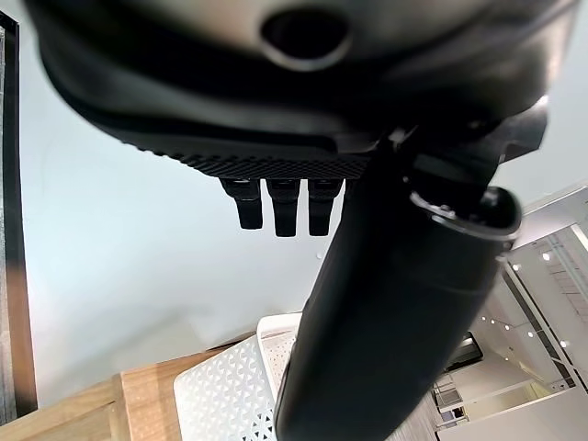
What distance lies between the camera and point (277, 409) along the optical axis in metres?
0.099

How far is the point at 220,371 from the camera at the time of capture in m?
0.358

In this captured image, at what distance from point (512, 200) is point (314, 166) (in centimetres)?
4.9

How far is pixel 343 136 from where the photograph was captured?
0.063 meters

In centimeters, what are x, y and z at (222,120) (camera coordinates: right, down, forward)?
(-1.8, -2.4, 6.1)

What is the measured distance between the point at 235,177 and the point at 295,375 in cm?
6.7

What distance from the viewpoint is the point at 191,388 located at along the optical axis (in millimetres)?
358

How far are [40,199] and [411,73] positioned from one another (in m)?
0.964

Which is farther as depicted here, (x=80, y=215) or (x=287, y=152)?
(x=80, y=215)

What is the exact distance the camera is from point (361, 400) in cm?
7.9

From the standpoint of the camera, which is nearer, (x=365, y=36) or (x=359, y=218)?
(x=365, y=36)

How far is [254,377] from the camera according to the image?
337 mm

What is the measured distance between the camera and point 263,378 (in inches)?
13.08

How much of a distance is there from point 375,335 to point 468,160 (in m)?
0.046

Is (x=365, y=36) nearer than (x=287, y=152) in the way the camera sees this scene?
Yes

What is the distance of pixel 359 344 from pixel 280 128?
2.21 inches

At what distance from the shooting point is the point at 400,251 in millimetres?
62

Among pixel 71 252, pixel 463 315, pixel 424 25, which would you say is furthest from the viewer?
pixel 71 252

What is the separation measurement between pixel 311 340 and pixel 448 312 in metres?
0.037

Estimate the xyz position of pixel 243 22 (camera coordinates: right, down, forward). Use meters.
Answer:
(-0.011, -0.036, 0.049)

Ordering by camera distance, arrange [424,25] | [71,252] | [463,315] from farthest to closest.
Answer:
[71,252] > [463,315] > [424,25]

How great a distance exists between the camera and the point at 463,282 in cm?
6.2

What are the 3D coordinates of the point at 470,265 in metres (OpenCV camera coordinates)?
(0.035, 0.008, 0.061)
